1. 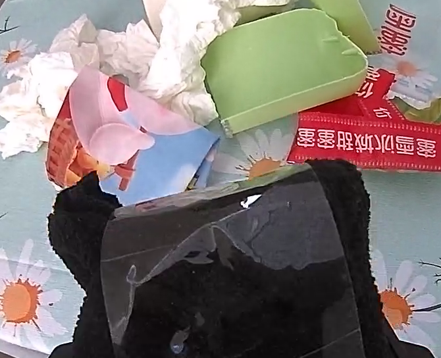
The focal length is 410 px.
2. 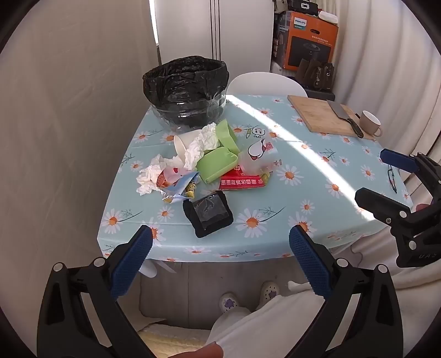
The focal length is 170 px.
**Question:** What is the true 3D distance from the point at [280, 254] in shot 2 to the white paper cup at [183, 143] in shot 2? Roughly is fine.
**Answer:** 33 cm

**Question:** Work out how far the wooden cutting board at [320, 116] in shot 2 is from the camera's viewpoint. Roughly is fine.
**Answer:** 54 cm

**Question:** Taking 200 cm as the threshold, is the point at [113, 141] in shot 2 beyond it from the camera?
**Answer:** No

